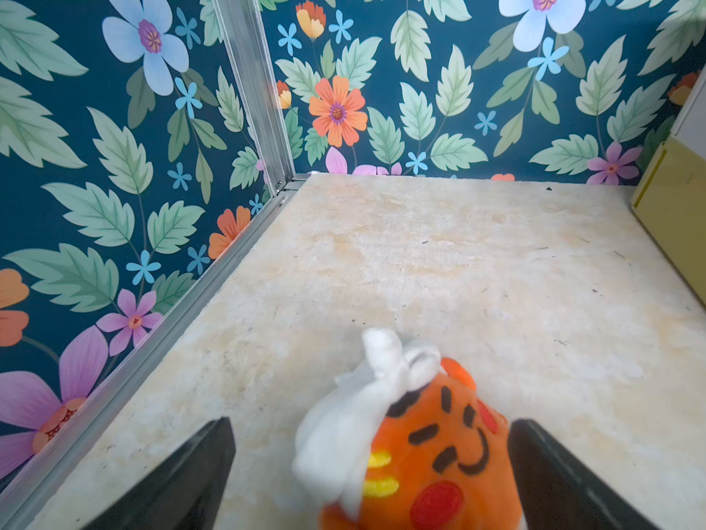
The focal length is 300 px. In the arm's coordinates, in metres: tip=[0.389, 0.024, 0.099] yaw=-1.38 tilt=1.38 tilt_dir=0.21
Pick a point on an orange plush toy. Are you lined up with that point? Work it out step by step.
Orange plush toy: pixel (434, 449)
Going straight down, the gripper lands at: (382, 476)
Offset right in the picture ≈ 0.021 m
Offset up in the picture ≈ 0.008 m
Picture right, in the arm's axes = (cos(yaw), sin(yaw)) = (cos(-1.38), sin(-1.38)) = (0.190, -0.982)
Picture up, in the arm's axes = (-sin(yaw), cos(yaw)) = (0.982, 0.190)
Move = offset right × picture right + offset up × picture up = 0.021 × (0.190, -0.982) + 0.008 × (0.982, 0.190) = (0.012, -0.019) m
Goal = tip + move = (0.389, 0.024) + (0.012, -0.019) = (0.401, 0.005) m
Distance to move = √(0.012² + (-0.019)²) = 0.022 m
Lined up (within 0.02 m)? 0.022 ≥ 0.02, so no
